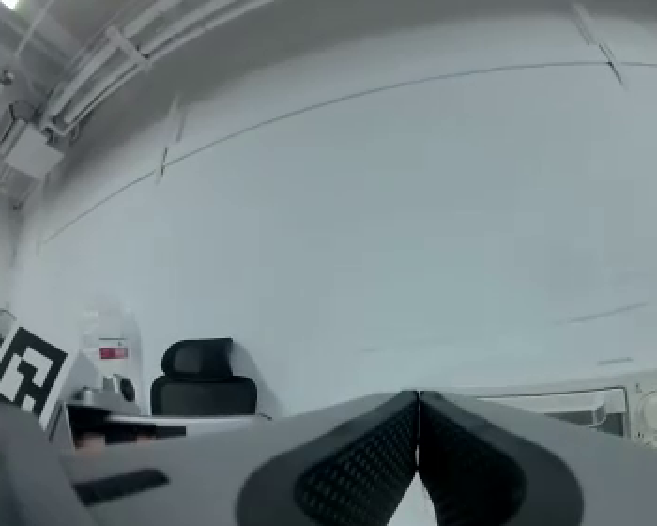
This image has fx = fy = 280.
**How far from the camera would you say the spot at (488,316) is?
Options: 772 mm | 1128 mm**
772 mm

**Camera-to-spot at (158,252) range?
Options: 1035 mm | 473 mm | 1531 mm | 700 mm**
1531 mm

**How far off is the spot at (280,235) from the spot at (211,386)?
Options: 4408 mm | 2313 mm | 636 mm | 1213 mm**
636 mm

